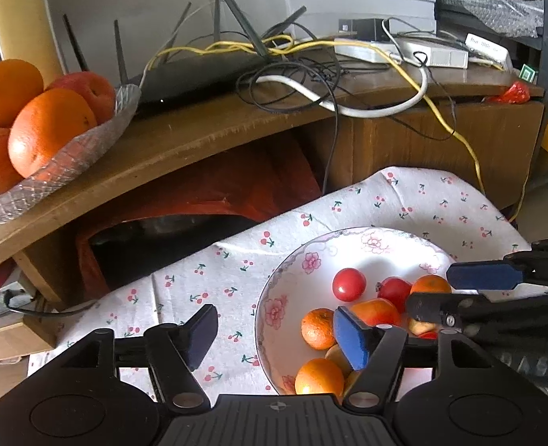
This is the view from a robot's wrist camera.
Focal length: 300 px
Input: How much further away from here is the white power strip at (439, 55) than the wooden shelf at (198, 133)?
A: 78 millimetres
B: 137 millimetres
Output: B
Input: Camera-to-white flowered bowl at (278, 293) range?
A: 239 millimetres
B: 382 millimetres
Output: A
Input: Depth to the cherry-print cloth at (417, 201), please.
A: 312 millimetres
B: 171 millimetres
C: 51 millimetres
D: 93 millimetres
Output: A
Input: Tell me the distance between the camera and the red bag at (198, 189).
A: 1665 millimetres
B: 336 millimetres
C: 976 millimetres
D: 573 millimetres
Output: B
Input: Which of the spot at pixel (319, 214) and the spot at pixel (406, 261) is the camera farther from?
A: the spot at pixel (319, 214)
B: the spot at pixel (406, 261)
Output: A
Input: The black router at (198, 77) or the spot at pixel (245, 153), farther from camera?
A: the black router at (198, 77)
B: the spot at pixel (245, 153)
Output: B
